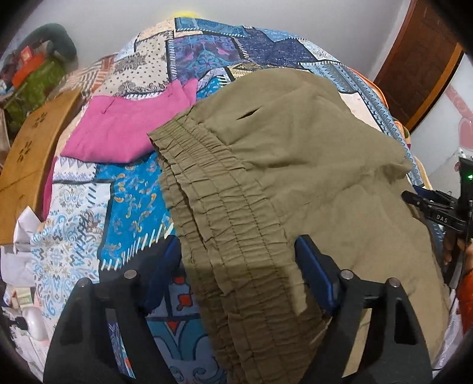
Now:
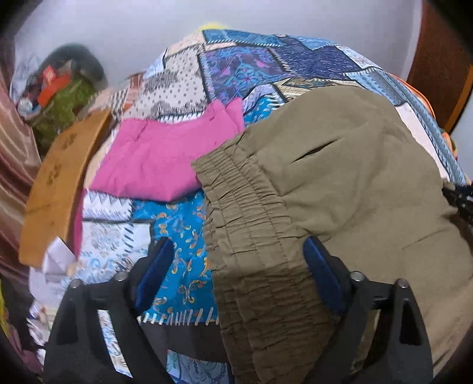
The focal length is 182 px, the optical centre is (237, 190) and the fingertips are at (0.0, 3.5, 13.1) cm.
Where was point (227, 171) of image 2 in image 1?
[179, 136]
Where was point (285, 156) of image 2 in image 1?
[227, 119]
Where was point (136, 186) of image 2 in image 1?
[101, 151]
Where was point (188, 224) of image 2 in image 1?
[142, 178]
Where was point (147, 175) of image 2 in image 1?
[110, 142]
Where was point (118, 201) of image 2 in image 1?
[84, 165]
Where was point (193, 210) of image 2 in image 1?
[147, 168]
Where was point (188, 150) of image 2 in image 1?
[147, 122]
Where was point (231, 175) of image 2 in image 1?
[183, 138]
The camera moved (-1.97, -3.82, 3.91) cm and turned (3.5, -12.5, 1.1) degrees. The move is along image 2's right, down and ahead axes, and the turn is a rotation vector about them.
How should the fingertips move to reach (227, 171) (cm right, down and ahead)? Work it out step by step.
Same point in image 1: (179, 136)
Lens distortion: too large to triangulate
Estimated depth ≈ 15.8 cm
Right of the camera = (x − centre x) × depth ÷ focal length = (227 − 237) × 15.8 ÷ 182 = -0.9 cm
Down from the camera = (y − centre y) × depth ÷ focal length = (171 − 190) × 15.8 ÷ 182 = -1.6 cm
From the fingertips = (right, down, depth) − fingertips = (-0.9, -1.6, 15.8) − (0.0, 3.5, 13.1) = (-0.9, -5.1, 2.7) cm
Between the fingers? no
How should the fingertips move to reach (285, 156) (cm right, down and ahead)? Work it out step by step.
Same point in image 1: (227, 119)
Lens distortion: too large to triangulate
Estimated depth ≈ 14.5 cm
Right of the camera = (x − centre x) × depth ÷ focal length = (285 − 237) × 14.5 ÷ 182 = 3.8 cm
Down from the camera = (y − centre y) × depth ÷ focal length = (156 − 190) × 14.5 ÷ 182 = -2.7 cm
From the fingertips = (right, down, depth) − fingertips = (3.8, -2.7, 14.5) − (0.0, 3.5, 13.1) = (3.8, -6.2, 1.4) cm
Between the fingers? no
